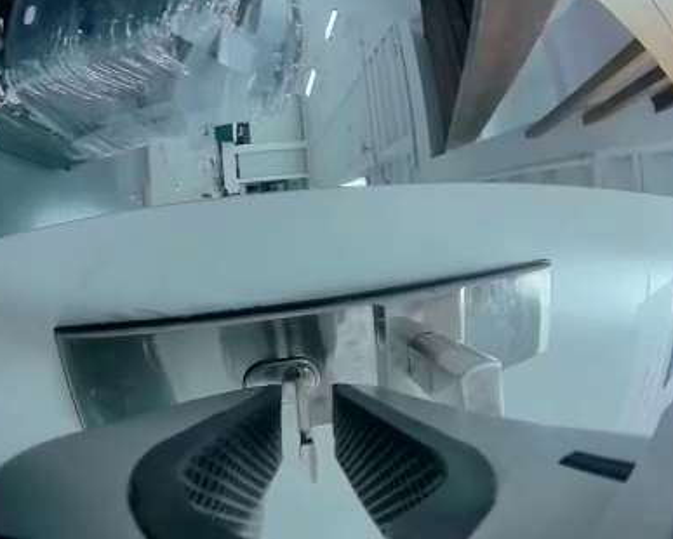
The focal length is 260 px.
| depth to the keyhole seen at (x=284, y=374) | 12.7 cm |
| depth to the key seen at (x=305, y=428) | 13.6 cm |
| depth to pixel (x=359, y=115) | 294.1 cm |
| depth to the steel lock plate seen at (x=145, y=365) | 11.1 cm |
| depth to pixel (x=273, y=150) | 396.1 cm |
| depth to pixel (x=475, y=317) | 15.7 cm |
